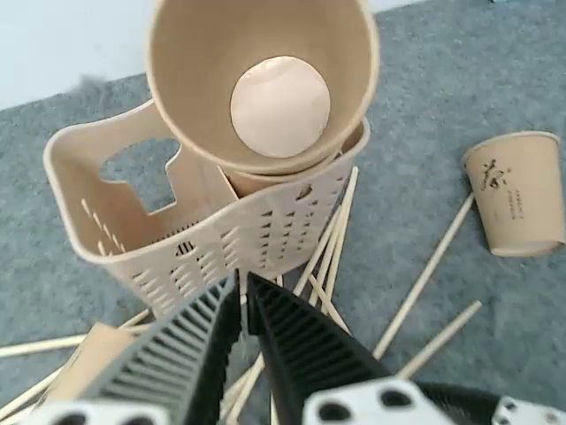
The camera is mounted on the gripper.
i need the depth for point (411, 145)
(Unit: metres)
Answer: It's about 0.385 metres away.
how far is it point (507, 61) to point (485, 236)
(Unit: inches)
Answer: Just about 8.6 inches.
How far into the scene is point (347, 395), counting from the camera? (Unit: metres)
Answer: It's roughly 0.074 metres from the lens.
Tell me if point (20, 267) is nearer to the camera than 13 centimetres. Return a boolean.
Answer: False
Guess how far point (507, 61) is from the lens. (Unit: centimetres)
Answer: Looks like 43.6 centimetres.
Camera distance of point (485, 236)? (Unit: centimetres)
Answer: Somewhere near 34.6 centimetres.
